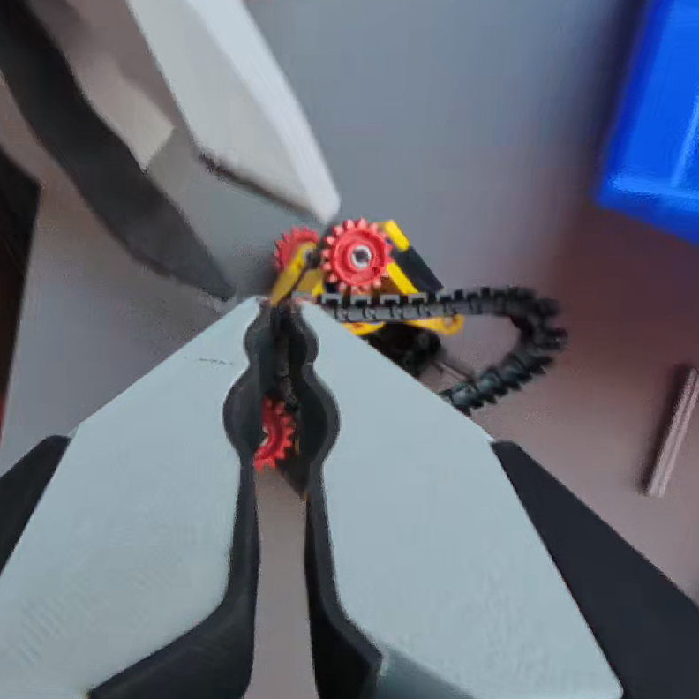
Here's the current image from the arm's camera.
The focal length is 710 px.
The distance between the lens and the model located at 353,258 is 17.2 cm.
In this image, the depth of the surface at 477,671 is roughly 6.7 cm.
Relative to the camera, the surface at 116,684 sits at a depth of 6.2 cm.
The camera is separated from the surface at 457,481 by 9.1 cm.
In the real scene, the surface at 154,645 and the model located at 353,258 are separated by 11.9 cm, point to point.
In camera coordinates, the surface at 65,36 has a depth of 15.9 cm.
Measured from the camera, the surface at 107,4 is 11.5 cm away.
The actual distance between the surface at 65,36 and the surface at 107,4 is close to 5.3 cm.
